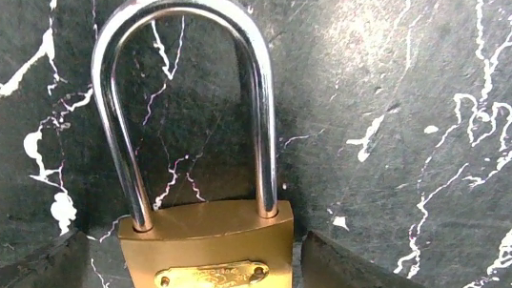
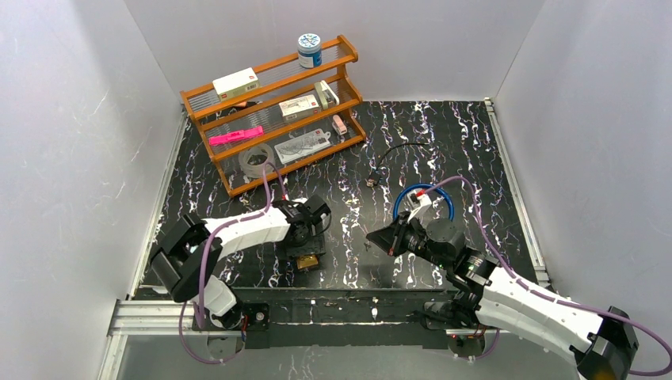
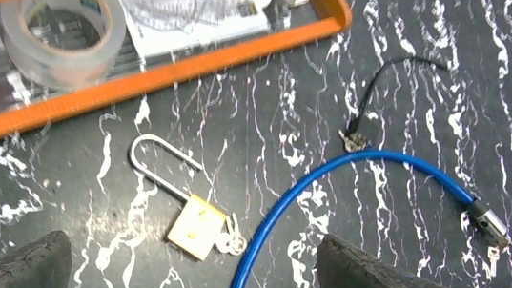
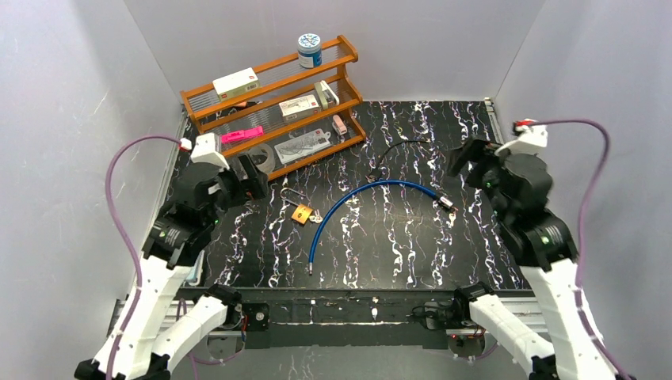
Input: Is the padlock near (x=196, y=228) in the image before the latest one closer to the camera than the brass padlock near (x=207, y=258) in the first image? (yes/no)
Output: no
